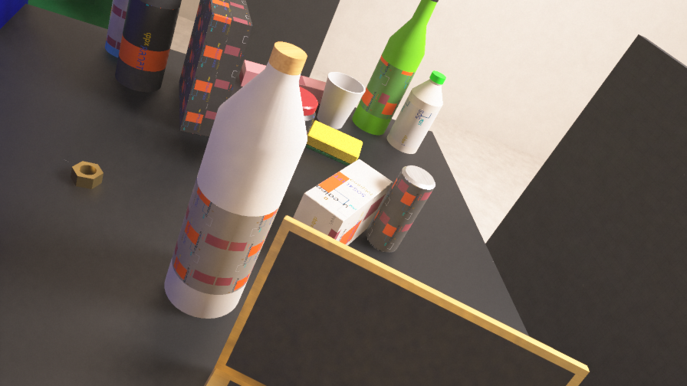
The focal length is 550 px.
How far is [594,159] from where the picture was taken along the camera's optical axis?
122.7 centimetres

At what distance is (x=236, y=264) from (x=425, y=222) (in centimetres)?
45.8

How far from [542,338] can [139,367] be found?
3.205 feet

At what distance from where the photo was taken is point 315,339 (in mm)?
521

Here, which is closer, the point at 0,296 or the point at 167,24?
the point at 0,296

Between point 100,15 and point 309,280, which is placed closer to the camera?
point 309,280

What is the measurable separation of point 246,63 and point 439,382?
0.762 metres

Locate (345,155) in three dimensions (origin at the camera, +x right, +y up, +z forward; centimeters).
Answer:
(0.3, 6.7, 98.3)

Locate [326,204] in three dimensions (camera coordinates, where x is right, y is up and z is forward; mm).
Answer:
(-22, -15, 700)

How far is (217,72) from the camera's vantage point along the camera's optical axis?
824 mm

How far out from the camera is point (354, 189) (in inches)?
29.74

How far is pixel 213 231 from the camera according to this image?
1.766 ft

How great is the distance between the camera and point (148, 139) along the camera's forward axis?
2.705ft

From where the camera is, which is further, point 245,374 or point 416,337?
point 245,374

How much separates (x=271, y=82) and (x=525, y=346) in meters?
0.324

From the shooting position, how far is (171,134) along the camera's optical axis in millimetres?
857

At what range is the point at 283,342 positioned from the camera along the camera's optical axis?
528 mm
